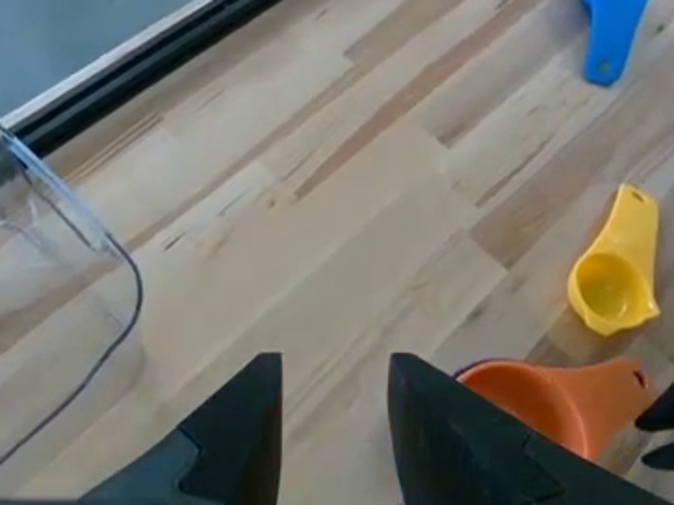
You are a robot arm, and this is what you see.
1. Work out how far the yellow cup seen at x=613, y=273 is from the camera's viewpoint.
41.6 centimeters
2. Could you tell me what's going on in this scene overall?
A dark two-jawed gripper is held over a wooden surface with light and brown planks. Colorful measuring cups lie on the right, and a clear container sits on the left. Part of a dark-edged gray surface shows in the top left corner.
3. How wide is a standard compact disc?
A standard compact disc is 12 centimeters across.
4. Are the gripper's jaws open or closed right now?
The gripper is open, with a clear gap between its two jaws.
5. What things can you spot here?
Measuring cups, a clear plastic container, a wooden surface and dark gripper jaws.
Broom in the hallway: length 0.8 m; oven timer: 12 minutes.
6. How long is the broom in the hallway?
0.8 m
7. Which is the closer of the two, the point at x=103, y=77 or the point at x=520, y=414?
the point at x=520, y=414
